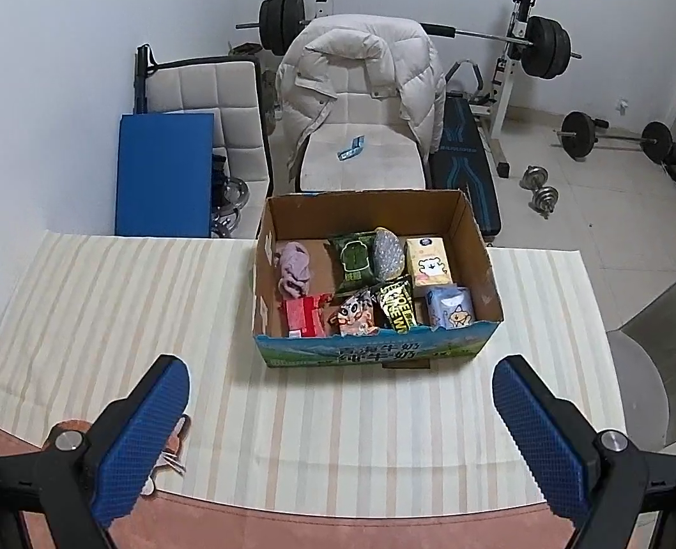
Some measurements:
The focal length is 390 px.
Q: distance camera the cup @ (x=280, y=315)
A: No cup in this image
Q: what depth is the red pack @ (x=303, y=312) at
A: 570 millimeters
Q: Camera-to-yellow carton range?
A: 606 millimeters
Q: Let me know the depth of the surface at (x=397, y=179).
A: 1236 millimeters
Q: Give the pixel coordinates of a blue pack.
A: (x=450, y=307)
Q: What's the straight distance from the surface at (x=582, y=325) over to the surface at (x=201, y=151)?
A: 1027 millimeters
